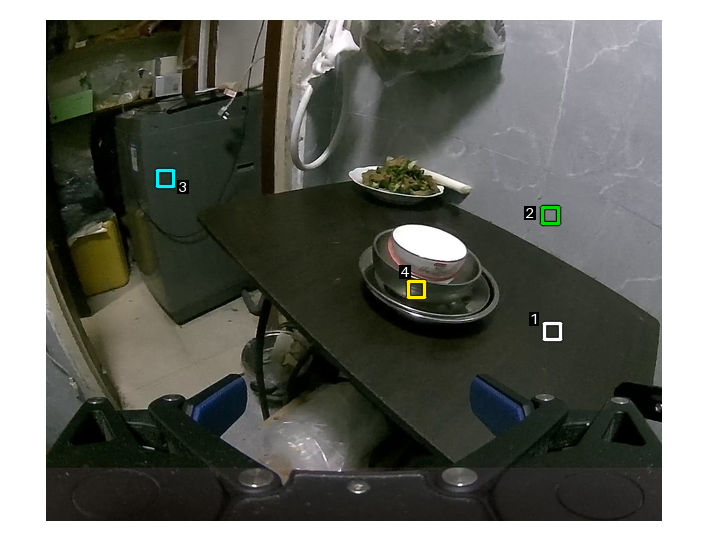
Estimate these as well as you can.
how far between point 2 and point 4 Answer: 398 mm.
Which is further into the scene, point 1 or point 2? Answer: Point 2.
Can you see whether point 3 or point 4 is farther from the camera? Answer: Point 3.
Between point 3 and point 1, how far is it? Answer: 1177 mm.
